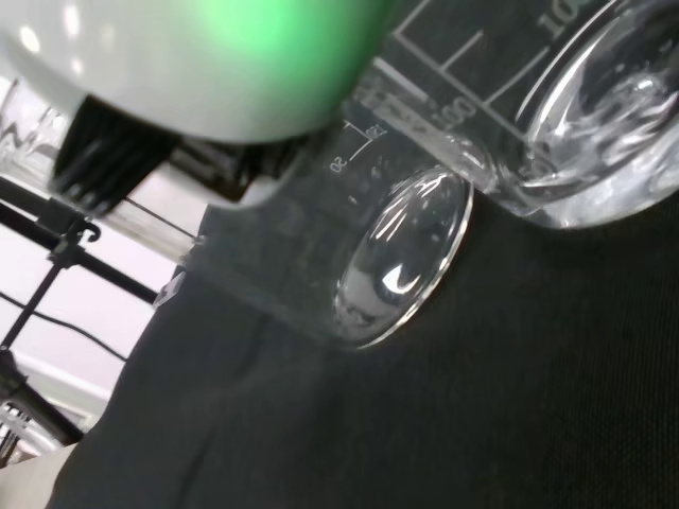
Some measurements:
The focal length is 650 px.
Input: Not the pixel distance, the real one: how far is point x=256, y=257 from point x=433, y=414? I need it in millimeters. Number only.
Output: 73
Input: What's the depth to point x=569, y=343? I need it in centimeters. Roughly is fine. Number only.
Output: 11
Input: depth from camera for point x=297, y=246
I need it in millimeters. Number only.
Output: 188
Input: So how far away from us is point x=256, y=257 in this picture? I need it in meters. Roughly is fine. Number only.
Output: 0.18
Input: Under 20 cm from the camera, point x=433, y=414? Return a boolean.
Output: True
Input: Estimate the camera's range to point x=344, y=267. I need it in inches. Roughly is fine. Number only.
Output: 8
